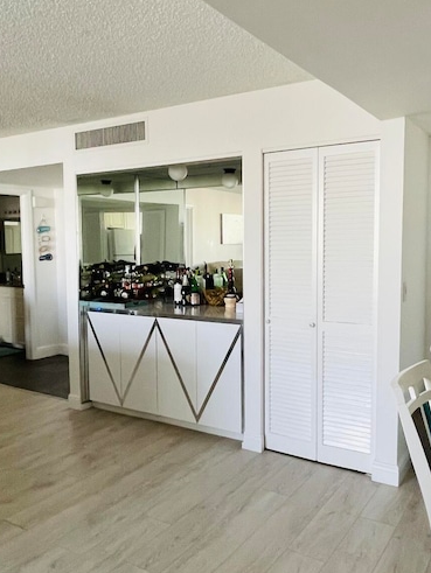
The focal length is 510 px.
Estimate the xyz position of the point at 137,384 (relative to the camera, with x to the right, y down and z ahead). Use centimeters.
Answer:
(-64, 79, 409)

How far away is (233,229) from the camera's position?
4.16 m

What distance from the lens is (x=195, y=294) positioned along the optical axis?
165 inches

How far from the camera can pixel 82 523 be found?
2.62m

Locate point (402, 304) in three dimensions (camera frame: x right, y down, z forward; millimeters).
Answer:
(1079, 101, 2950)

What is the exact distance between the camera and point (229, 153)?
11.2ft

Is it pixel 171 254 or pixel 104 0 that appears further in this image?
pixel 171 254

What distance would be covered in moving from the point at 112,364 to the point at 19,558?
1987mm

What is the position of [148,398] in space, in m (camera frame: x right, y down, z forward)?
(-0.53, 0.89, 4.04)

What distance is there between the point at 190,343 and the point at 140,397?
2.33ft

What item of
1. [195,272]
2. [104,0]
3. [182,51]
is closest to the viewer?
[104,0]

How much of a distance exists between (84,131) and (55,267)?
2.66 m

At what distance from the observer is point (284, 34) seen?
1598 millimetres

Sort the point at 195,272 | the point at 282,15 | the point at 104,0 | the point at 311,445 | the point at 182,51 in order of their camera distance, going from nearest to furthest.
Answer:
1. the point at 282,15
2. the point at 104,0
3. the point at 182,51
4. the point at 311,445
5. the point at 195,272

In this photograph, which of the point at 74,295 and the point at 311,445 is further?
the point at 74,295

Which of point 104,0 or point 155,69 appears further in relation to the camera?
point 155,69

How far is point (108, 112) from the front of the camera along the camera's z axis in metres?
3.78

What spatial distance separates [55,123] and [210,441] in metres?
2.81

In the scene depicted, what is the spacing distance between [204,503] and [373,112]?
231cm

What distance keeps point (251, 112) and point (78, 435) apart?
8.64ft

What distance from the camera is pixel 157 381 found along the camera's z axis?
13.0 feet

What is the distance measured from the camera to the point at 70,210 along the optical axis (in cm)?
426

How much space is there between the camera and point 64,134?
4.25 m
